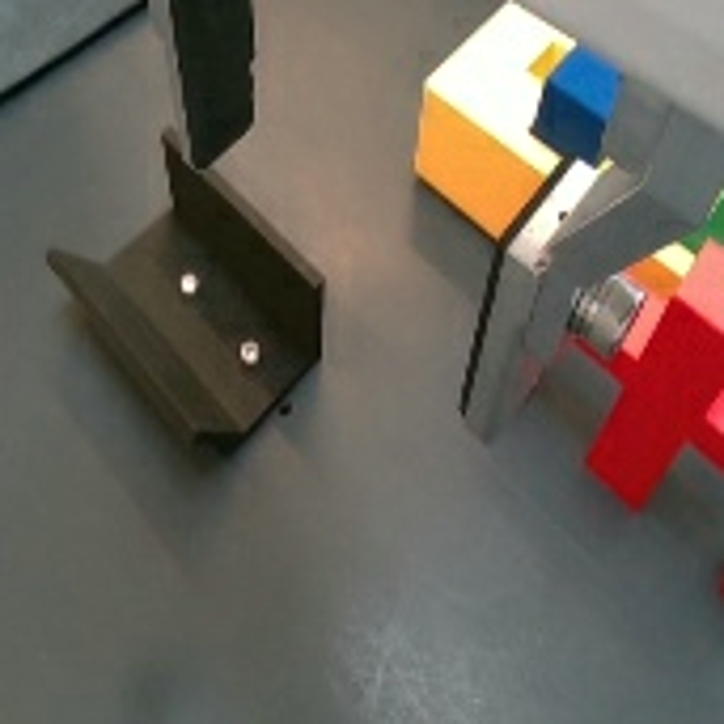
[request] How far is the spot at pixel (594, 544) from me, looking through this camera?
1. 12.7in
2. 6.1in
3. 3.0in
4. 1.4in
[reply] 1
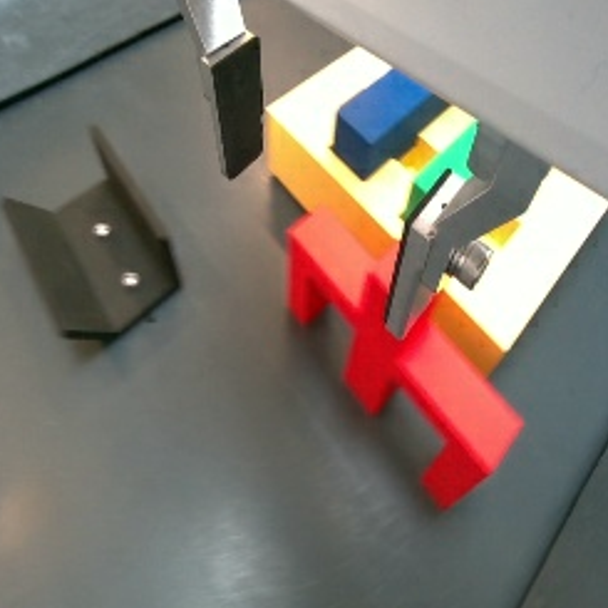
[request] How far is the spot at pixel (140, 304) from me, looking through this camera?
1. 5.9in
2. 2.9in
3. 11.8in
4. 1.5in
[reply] 3
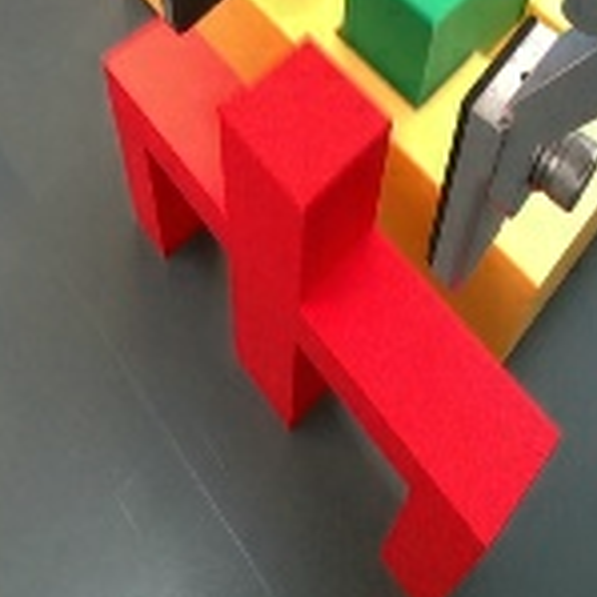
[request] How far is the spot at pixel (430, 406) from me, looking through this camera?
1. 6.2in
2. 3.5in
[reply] 1
